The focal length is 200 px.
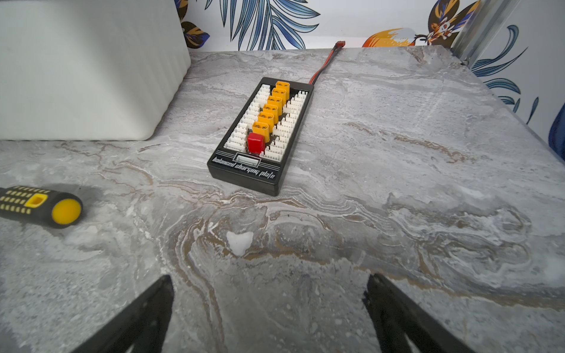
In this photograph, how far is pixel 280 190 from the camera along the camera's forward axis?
18.0 centimetres

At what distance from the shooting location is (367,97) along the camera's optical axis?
0.262 metres

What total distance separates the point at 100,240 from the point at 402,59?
0.434 m

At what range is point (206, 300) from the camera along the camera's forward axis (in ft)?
0.430

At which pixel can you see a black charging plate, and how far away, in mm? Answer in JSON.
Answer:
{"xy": [262, 137], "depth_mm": 184}

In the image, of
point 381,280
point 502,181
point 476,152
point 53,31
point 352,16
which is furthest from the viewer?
point 352,16

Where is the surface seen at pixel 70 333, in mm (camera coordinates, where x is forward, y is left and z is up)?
(120, 132, -91)

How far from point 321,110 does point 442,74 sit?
0.651 ft

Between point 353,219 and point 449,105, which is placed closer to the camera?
point 353,219

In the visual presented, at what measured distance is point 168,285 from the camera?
8.9 cm

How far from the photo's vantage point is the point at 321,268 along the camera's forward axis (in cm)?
14.4

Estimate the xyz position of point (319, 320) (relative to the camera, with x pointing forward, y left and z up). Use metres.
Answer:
(0.126, -0.023, -0.083)

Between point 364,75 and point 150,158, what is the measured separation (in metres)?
0.297

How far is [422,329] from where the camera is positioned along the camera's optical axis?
0.067m

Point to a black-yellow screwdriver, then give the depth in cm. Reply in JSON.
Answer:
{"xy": [37, 205], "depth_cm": 13.8}

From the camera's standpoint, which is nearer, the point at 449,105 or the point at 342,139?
the point at 342,139

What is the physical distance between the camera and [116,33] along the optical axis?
156 mm

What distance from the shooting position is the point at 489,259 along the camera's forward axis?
149mm

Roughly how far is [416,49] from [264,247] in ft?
1.292
